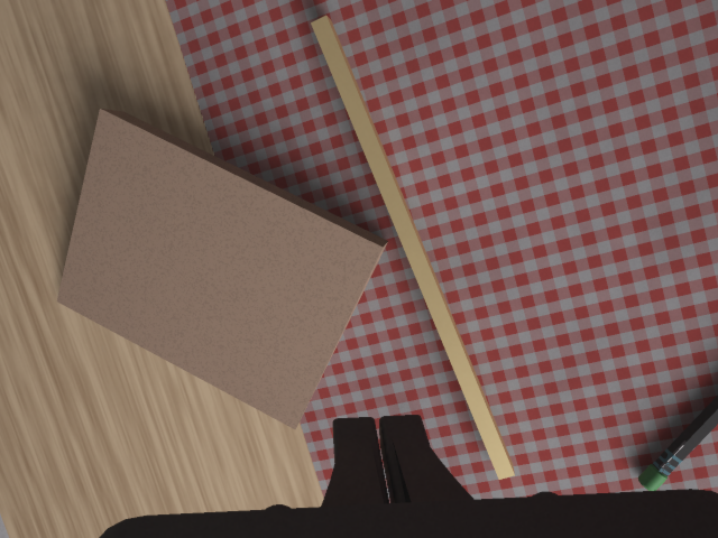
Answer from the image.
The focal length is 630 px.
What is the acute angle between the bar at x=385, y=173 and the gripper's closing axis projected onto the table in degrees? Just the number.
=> 69
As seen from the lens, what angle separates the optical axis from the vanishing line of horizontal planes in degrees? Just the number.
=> 77
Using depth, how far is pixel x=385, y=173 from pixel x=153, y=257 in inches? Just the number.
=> 5.2
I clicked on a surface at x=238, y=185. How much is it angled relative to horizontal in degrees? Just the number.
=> 11
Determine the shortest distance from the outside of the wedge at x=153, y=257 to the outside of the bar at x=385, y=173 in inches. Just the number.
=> 0.3
